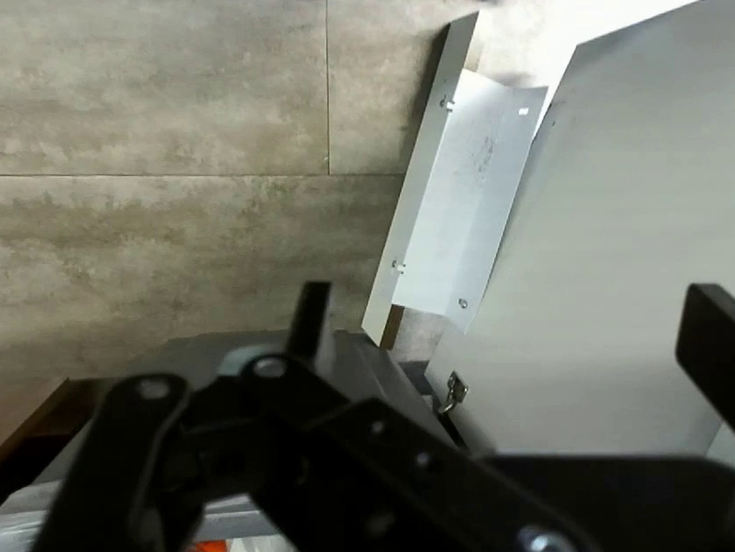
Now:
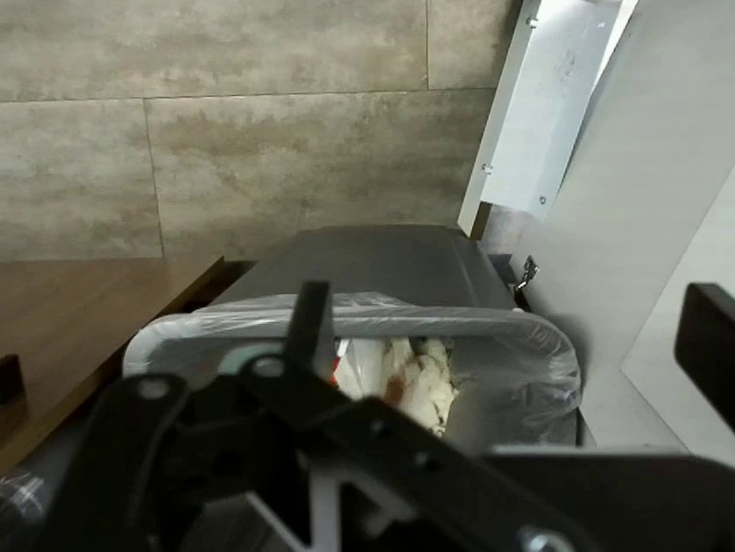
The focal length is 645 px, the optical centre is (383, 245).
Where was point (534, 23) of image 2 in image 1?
[450, 106]
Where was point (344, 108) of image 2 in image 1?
[229, 193]
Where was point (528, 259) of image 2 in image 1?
[453, 376]
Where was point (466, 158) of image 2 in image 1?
[372, 252]
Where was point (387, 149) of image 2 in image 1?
[280, 241]
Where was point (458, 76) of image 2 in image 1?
[363, 160]
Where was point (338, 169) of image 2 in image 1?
[220, 264]
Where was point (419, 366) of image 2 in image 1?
hidden
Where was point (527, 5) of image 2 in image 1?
[439, 86]
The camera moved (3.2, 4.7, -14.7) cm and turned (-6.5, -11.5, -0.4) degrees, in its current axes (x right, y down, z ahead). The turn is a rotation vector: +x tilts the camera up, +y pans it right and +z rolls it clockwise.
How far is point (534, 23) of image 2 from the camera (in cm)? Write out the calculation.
In image 1: (450, 106)
Lens distortion: small
Without the rotation = (450, 106) rotated by (6.5, 11.5, 0.4) degrees = (592, 20)
Parallax in x = 592 − 534 = 58 px
Pixels from centre = 592 − 383 = 209 px
Depth = (focal length × move right − pixels from centre × move ahead) ÷ parallax = (645 × 3.2 − 209 × (-14.7)) ÷ 58 = (2064 − (-3072.3)) ÷ 58 = 5136.3 ÷ 58 = 88.6 cm
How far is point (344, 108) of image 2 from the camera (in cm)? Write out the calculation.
In image 1: (229, 193)
Lens distortion: small
Without the rotation = (229, 193) rotated by (6.5, 11.5, 0.4) degrees = (361, 120)
Parallax in x = 361 − 344 = 17 px
Pixels from centre = 361 − 383 = -22 px
Depth = (focal length × move right − pixels from centre × move ahead) ÷ parallax = (645 × 3.2 − (-22) × (-14.7)) ÷ 17 = (2064 − 323.4) ÷ 17 = 1740.6 ÷ 17 = 102.4 cm
